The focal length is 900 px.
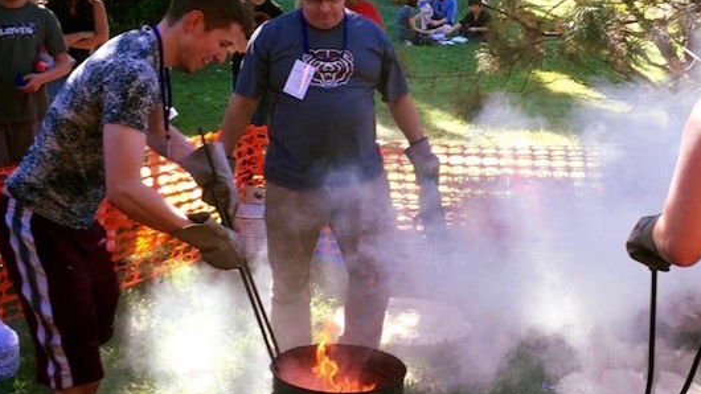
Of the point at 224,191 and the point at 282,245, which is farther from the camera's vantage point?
the point at 282,245

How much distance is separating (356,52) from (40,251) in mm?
1741

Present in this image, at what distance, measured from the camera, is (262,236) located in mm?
6569

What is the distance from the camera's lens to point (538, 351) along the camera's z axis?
202 inches

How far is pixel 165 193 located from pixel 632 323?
344 centimetres

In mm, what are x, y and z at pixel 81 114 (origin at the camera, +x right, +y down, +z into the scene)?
(-941, -290, 3174)

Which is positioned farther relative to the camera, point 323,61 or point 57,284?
point 323,61

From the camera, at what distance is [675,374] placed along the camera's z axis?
4.76m

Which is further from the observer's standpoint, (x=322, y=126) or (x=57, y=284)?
(x=322, y=126)

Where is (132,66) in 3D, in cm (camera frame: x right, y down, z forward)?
(-74, -44, 307)

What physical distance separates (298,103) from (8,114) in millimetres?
2976

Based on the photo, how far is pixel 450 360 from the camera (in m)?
5.06

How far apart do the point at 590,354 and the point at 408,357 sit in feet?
3.34

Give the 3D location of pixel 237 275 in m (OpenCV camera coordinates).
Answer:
(-0.79, 0.55, 6.32)

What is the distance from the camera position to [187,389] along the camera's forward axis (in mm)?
4772

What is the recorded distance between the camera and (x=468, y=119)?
626cm

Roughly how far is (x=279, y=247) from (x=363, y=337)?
65 centimetres

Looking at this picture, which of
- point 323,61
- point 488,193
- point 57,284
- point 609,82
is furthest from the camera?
point 488,193

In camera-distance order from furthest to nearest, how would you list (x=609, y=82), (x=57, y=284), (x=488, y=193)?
(x=488, y=193)
(x=609, y=82)
(x=57, y=284)

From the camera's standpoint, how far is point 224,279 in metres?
6.27

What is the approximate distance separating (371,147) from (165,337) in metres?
1.87

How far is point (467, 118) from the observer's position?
6233mm

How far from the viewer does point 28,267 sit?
3.33m
